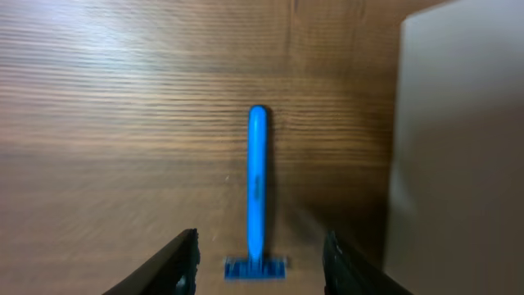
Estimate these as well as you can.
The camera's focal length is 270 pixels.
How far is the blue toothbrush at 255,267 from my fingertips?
8.8 cm.
